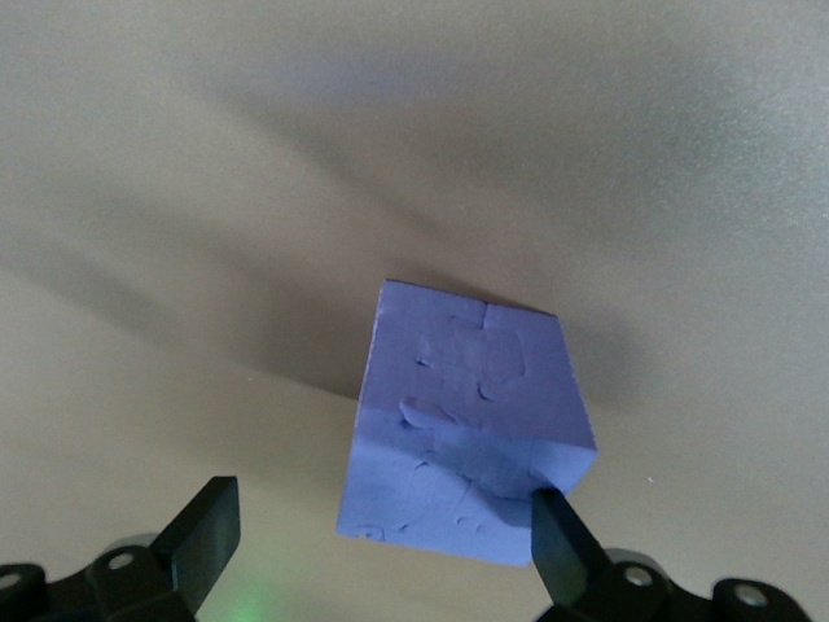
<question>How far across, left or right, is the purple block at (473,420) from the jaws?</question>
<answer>Best guess: 0.024 meters right.</answer>
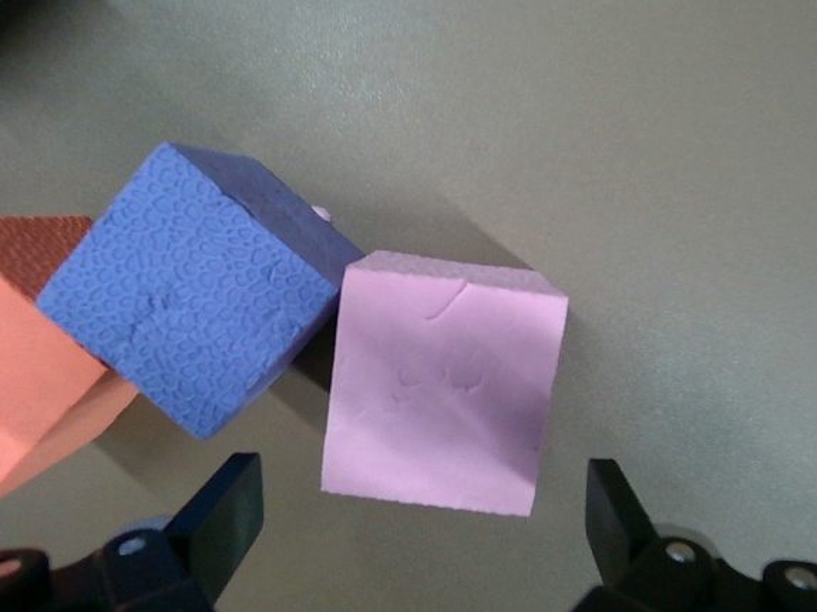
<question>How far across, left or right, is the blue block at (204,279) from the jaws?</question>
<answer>Best guess: 0.057 meters left.</answer>
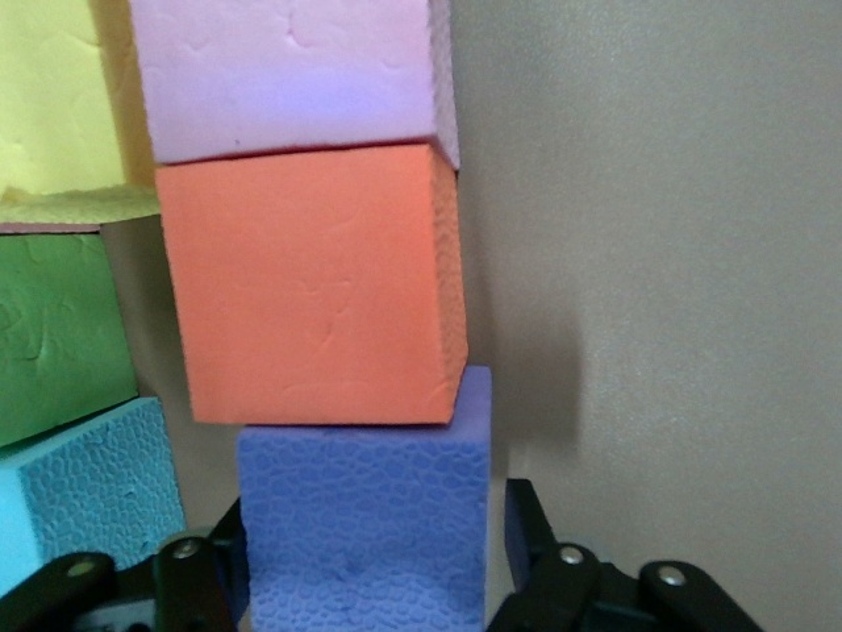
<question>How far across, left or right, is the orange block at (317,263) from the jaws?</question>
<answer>Best guess: 0.012 meters left.</answer>
